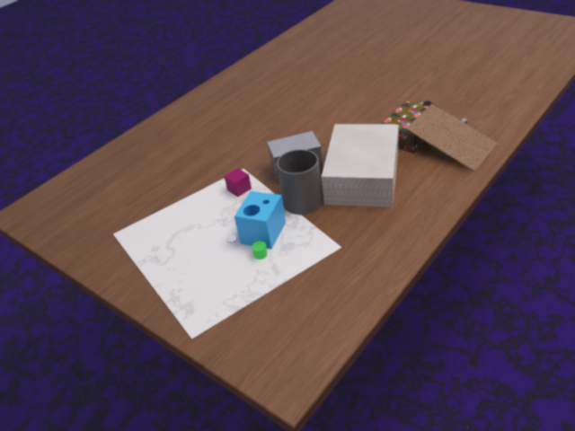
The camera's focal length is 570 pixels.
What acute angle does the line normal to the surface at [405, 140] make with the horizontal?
0°
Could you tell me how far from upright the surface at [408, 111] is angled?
90°
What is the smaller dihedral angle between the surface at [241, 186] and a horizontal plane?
90°
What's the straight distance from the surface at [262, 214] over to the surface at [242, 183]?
18 cm
